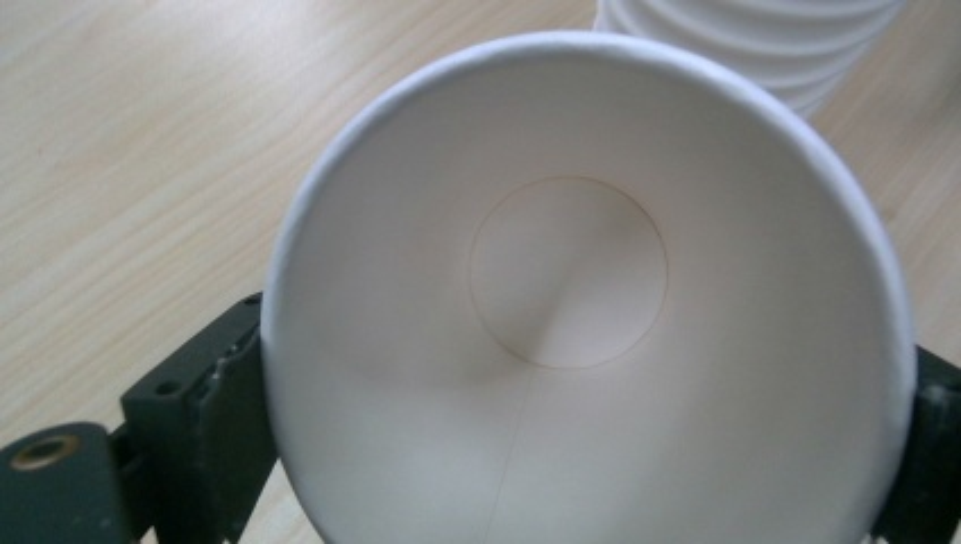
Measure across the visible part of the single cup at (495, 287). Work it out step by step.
True size ≈ 7.0 cm
Opposite edges: (266, 287), (900, 287)
Apparent size = 900 − 266 = 634 px
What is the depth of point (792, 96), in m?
0.155
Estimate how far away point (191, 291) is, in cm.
19.0
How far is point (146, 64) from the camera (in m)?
0.237
